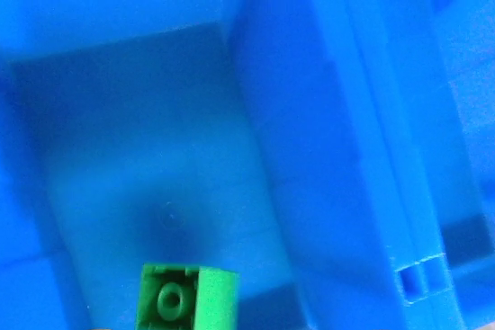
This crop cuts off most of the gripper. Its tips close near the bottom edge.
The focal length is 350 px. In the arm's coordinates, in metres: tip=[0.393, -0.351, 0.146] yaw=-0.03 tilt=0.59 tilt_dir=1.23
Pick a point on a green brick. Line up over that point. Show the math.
Green brick: at (187, 301)
Spot straight below the gripper: (207, 284)
Offset right in the image ≈ -0.009 m
Offset up in the image ≈ -0.009 m
Image right, in the arm's axes = (cos(yaw), sin(yaw)) = (cos(-0.03), sin(-0.03)) = (1.000, -0.030)
Image up, in the arm's axes = (-sin(yaw), cos(yaw)) = (0.030, 1.000)
Move = offset right × image right + offset up × image up = -0.009 × (1.000, -0.030) + (-0.009) × (0.030, 1.000) = (-0.009, -0.009) m
Goal = tip + move = (0.393, -0.351) + (-0.009, -0.009) = (0.384, -0.360) m
Distance to move = √((-0.009)² + (-0.009)²) = 0.013 m
Lined up to begin with (within 0.02 m)? 0.013 < 0.02, so yes
